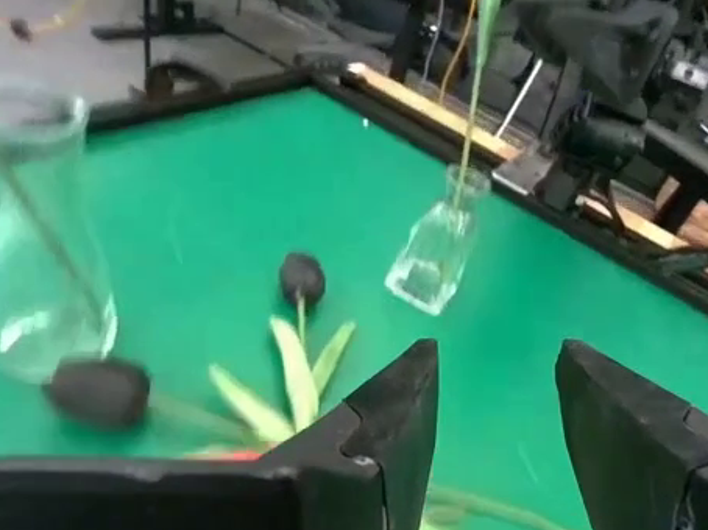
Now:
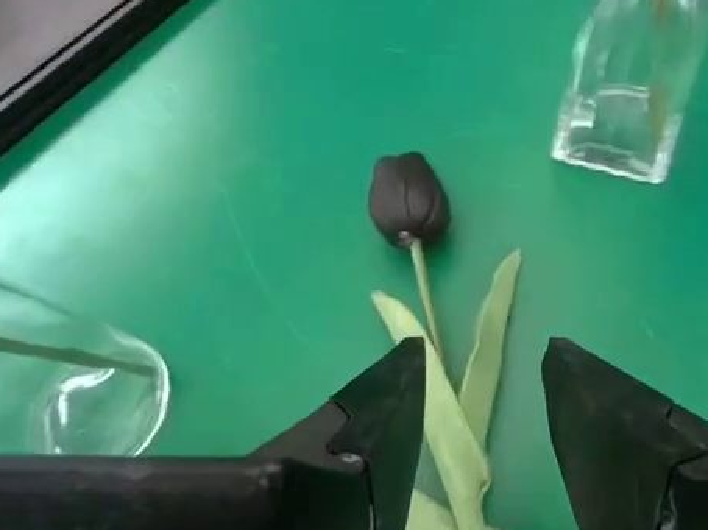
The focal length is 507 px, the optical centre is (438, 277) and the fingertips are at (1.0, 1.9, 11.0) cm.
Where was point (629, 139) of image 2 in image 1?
[425, 286]
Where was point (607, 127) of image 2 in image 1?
[415, 277]
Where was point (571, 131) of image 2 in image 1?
[397, 274]
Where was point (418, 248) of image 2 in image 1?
[302, 302]
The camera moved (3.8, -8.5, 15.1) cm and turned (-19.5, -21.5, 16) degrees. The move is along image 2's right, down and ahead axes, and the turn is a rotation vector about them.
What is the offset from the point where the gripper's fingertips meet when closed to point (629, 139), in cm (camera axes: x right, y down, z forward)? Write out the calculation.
In image 1: (425, 286)
Lens distortion: small
With the camera's turn undone = (425, 286) rotated by (19.5, 21.5, -16) degrees = (604, 77)
Shift in y = 77 - 139 = -62 px
Pixels from centre = 77 - 277 = -200 px
Depth = (focal length · move down - pixels from centre · move ahead) / shift = (507 · (-8.5) - (-200) · 15.1) / (-62) = (-4309.5 - (-3020)) / (-62) = -1289.5 / (-62) = 20.8 cm
Right of the camera = (x - centre x) · depth / focal length = (629 - 438) · 20.8 / 507 = 7.8 cm
Down from the camera = (y - centre y) · depth / focal length = (139 - 277) · 20.8 / 507 = -5.7 cm
Offset = (right, down, depth) - fingertips = (7.8, -5.7, 20.8) - (1.0, 1.9, 11.0) = (6.8, -7.6, 9.8) cm
Between the fingers? no
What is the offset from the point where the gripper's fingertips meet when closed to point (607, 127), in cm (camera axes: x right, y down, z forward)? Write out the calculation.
In image 1: (415, 277)
Lens distortion: small
With the camera's turn undone = (415, 277) rotated by (19.5, 21.5, -16) degrees = (590, 71)
Shift in y = 71 - 127 = -56 px
Pixels from centre = 71 - 277 = -206 px
Depth = (focal length · move down - pixels from centre · move ahead) / shift = (507 · (-8.5) - (-206) · 15.1) / (-56) = (-4309.5 - (-3110.6)) / (-56) = -1198.9 / (-56) = 21.4 cm
Right of the camera = (x - centre x) · depth / focal length = (607 - 438) · 21.4 / 507 = 7.1 cm
Down from the camera = (y - centre y) · depth / focal length = (127 - 277) · 21.4 / 507 = -6.3 cm
Offset = (right, down, depth) - fingertips = (7.1, -6.3, 21.4) - (1.0, 1.9, 11.0) = (6.1, -8.2, 10.4) cm
Between the fingers? no
